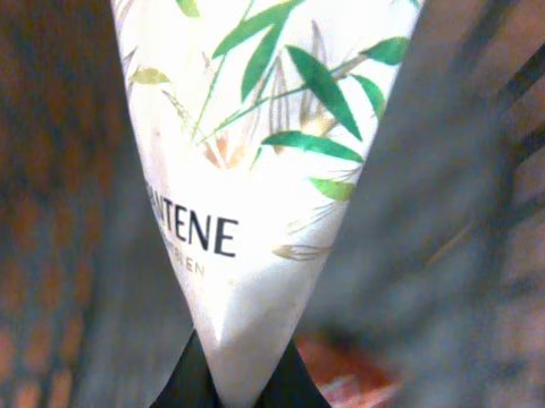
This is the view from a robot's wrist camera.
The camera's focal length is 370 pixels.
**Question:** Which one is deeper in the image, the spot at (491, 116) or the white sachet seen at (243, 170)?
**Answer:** Probably the spot at (491, 116).

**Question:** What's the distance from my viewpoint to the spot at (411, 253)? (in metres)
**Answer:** It's 0.190 m away.

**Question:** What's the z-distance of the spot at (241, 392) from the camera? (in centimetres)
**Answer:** It's roughly 7.0 cm from the lens.

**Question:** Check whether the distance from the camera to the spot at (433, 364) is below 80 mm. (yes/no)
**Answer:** No.

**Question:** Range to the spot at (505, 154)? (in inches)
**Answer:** 7.3 in or so.

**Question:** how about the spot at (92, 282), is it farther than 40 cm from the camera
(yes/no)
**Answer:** No.

